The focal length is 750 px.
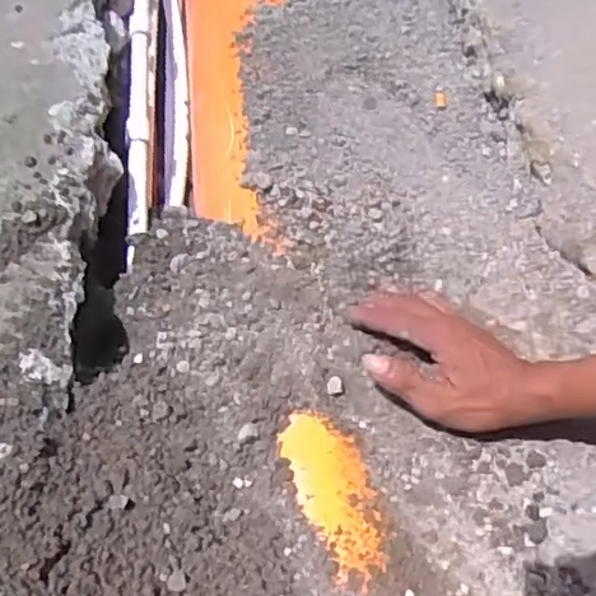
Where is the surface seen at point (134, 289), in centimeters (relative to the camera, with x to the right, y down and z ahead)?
(-14.4, -0.7, 65.9)

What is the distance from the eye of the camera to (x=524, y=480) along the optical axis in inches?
20.93

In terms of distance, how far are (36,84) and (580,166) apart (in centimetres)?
53.6

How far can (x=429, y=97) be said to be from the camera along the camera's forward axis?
80.5 centimetres

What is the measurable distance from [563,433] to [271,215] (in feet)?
1.061

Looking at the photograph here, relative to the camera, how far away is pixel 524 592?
488 mm

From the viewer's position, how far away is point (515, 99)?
0.740 metres

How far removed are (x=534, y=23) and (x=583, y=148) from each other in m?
0.203

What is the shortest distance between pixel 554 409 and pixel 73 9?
2.324 ft

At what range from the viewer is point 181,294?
25.69 inches

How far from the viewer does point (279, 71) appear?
2.812 feet

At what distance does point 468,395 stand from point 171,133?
2.099 ft

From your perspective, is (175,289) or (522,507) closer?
(522,507)

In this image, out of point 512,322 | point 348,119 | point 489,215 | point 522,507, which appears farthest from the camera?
point 348,119

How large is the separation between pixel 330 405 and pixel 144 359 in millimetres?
161

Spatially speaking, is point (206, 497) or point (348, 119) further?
point (348, 119)

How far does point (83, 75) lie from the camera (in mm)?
792

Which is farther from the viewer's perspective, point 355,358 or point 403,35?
point 403,35

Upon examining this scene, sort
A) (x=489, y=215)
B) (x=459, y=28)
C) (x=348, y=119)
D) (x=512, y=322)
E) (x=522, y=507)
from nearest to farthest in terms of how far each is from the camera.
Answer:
1. (x=522, y=507)
2. (x=512, y=322)
3. (x=489, y=215)
4. (x=348, y=119)
5. (x=459, y=28)

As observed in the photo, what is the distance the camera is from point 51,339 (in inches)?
21.76

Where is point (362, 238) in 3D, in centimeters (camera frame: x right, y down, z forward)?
(5.7, -5.2, 66.1)

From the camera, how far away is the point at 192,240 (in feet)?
2.371

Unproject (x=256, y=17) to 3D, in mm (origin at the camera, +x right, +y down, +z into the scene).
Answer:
(-51, -346, 932)
